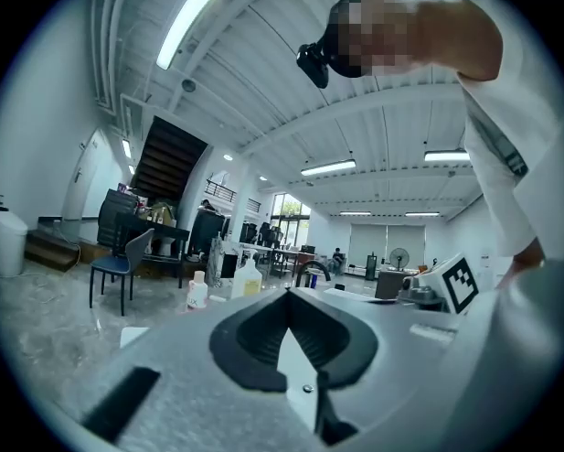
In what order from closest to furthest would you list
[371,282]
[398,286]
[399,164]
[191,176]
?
[398,286], [399,164], [191,176], [371,282]

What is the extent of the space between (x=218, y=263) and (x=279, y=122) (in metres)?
2.638

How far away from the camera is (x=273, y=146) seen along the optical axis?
271.9 cm

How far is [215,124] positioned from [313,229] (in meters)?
4.735

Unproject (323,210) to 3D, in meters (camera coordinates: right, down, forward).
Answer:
(1.528, -0.558, 4.969)

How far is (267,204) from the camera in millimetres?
5385

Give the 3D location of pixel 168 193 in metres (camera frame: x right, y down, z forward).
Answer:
(-3.183, -0.893, 3.164)

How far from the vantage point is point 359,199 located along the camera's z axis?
4.364 m

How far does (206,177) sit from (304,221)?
365.6 cm

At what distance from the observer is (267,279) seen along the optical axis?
3.314m

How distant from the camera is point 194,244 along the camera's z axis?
7.994 feet

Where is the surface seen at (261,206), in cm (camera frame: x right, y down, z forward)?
(-80.3, -78.6, 541.1)

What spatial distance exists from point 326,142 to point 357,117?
2.535ft

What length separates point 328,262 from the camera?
531.5 cm

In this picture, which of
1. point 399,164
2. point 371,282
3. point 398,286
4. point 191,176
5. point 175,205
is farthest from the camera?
point 371,282

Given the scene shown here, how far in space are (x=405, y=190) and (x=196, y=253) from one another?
17.936 feet

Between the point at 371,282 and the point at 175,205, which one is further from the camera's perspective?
the point at 371,282

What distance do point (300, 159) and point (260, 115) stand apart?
1.366 meters

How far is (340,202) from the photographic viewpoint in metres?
4.797

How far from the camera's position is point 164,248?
2.007 metres

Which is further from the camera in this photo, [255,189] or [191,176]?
[255,189]

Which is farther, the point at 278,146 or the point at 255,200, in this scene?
the point at 255,200

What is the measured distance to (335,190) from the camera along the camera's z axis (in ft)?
13.496
